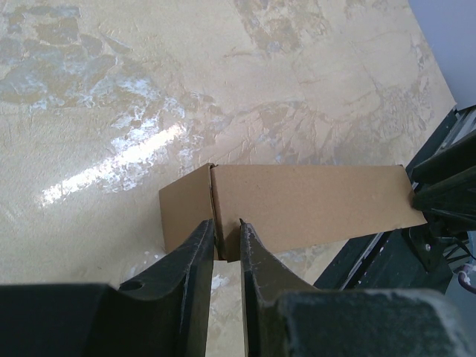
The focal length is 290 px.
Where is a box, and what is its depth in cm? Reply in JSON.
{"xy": [298, 206], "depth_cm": 17.4}
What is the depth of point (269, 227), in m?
0.160
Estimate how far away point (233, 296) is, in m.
0.243
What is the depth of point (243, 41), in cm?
29.9
